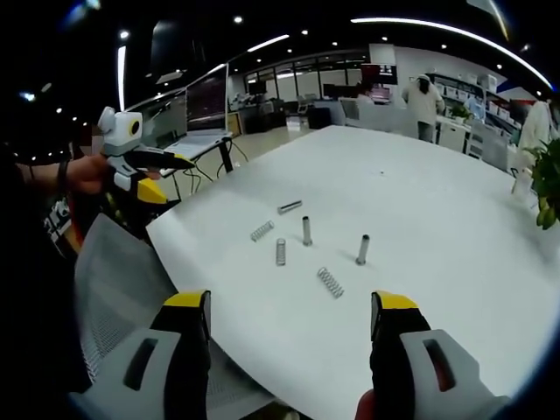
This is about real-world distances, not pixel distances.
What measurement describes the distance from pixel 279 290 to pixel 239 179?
432mm

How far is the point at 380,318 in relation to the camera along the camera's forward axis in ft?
0.21

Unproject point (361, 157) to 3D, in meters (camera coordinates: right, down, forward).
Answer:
(0.275, -0.206, 0.622)

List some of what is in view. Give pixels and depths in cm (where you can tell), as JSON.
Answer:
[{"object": "mesh chair", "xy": [113, 290]}, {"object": "spring", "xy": [330, 283], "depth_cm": 25.6}]

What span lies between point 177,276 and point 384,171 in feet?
2.06

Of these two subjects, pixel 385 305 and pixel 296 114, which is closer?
pixel 385 305

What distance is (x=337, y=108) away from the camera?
3.84 m

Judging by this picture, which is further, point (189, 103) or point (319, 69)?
point (319, 69)

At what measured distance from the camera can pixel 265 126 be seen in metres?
4.64

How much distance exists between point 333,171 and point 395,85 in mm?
3096

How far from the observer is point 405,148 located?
68.8 cm

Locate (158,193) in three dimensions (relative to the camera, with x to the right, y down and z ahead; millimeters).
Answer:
(-164, -26, 196)

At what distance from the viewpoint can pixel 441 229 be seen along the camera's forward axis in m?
0.29

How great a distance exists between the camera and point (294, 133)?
4.11 metres

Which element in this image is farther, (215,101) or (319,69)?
(319,69)

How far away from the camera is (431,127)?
5.396 ft

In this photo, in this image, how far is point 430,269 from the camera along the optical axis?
0.23 m

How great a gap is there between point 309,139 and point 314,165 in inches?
14.19
